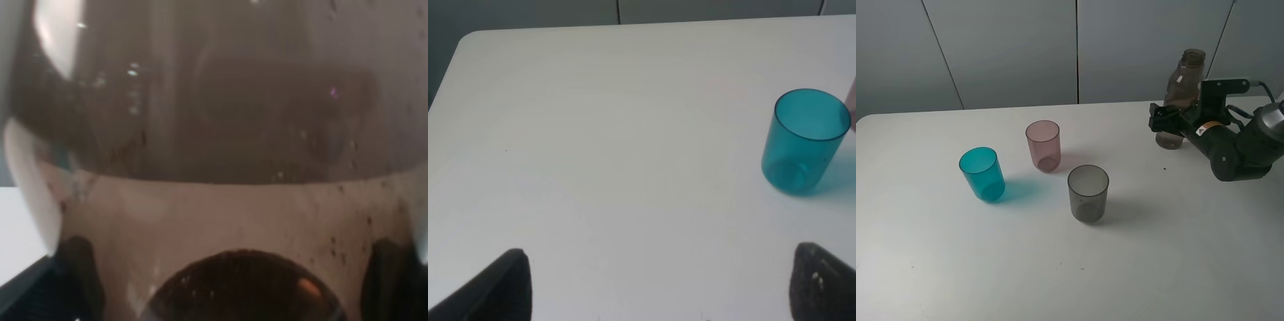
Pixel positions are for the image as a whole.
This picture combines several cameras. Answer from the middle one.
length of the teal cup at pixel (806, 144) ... 12 cm.
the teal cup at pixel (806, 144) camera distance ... 34 cm.
